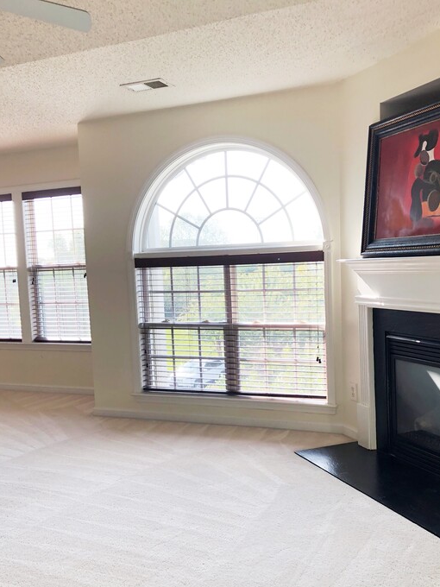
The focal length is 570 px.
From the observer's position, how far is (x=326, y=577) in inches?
97.5

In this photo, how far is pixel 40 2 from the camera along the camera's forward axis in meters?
1.79

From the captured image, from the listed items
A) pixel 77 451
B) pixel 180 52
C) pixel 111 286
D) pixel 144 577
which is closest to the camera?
pixel 144 577

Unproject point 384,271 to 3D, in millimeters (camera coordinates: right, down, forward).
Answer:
(1077, -143, 3741)

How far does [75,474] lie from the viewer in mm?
3870

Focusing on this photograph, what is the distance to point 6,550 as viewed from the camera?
113 inches

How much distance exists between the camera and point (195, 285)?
4997 mm

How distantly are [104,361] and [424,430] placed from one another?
9.59 feet

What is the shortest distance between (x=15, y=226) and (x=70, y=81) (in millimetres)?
2897

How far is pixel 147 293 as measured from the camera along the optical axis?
5.19 m

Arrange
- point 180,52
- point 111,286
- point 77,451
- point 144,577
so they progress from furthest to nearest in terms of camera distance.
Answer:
1. point 111,286
2. point 77,451
3. point 180,52
4. point 144,577

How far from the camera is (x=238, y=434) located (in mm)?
4583

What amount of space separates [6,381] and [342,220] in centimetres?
453

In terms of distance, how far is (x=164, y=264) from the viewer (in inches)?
198

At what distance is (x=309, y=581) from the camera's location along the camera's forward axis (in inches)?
96.7

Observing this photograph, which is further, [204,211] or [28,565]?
[204,211]

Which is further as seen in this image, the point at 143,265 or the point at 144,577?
the point at 143,265

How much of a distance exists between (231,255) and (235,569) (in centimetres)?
273

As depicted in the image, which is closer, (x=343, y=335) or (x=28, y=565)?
(x=28, y=565)

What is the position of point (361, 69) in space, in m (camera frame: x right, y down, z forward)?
(0.98, -1.54, 4.01)

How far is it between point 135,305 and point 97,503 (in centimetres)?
213

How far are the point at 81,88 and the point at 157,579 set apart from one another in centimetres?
328

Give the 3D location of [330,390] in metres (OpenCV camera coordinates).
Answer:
(0.86, 0.76, 4.45)
